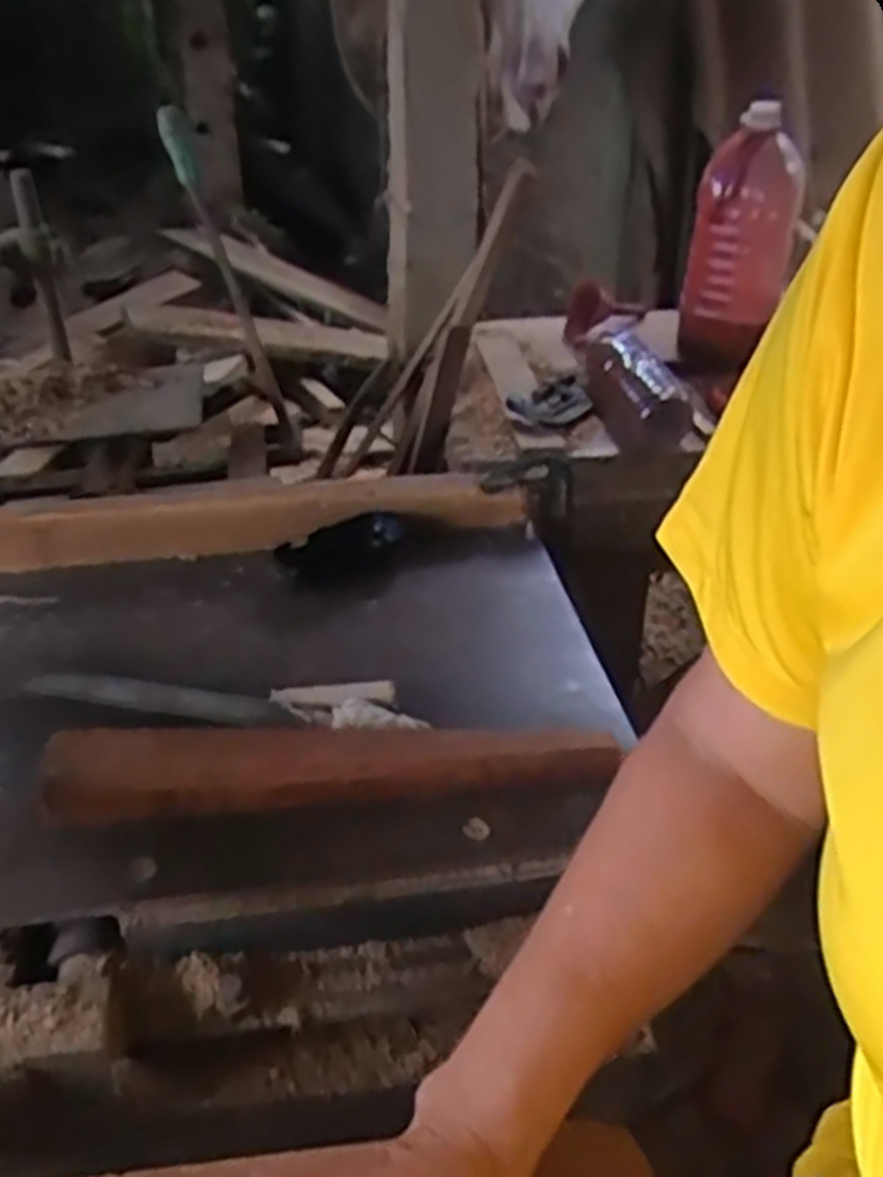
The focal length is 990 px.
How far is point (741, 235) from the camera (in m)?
1.341
